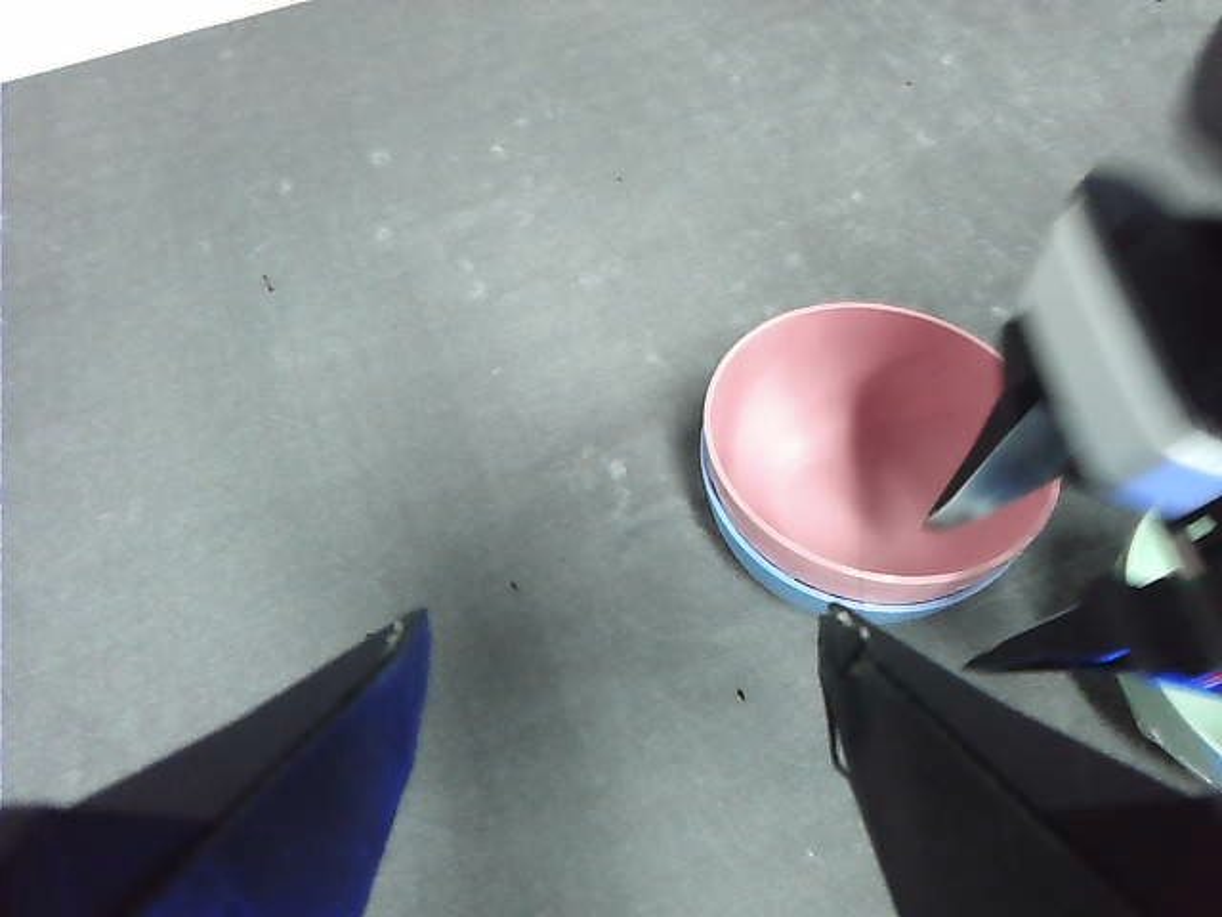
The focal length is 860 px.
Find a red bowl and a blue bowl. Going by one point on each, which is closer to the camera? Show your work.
Red bowl: pixel (846, 409), depth ≈ 45.5 cm
Blue bowl: pixel (732, 533), depth ≈ 39.7 cm
Comparison: 39.7 < 45.5
Closer: blue bowl
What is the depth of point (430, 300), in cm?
54.0
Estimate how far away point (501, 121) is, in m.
0.625
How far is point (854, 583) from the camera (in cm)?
36.9
